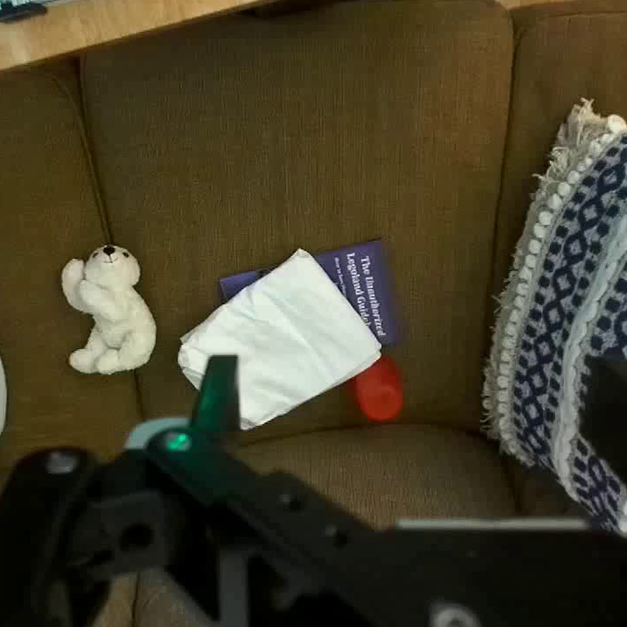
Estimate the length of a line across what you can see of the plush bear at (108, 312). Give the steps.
Real size ≈ 17.3 cm
Edge pixels: (102, 246), (115, 372)
Apparent size = √((115 − 102)² + (372 − 246)²) = 127 px
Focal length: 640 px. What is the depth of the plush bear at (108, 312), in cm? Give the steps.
Depth = focal length × real size / apparent size = 640 × 17.3 / 127 = 87.2 cm
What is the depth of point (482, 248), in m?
0.878
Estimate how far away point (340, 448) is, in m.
0.955
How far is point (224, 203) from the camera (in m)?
0.847
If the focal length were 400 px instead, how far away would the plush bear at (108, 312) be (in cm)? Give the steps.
Depth = focal length × real size / apparent size = 400 × 17.3 / 127 = 54.5 cm
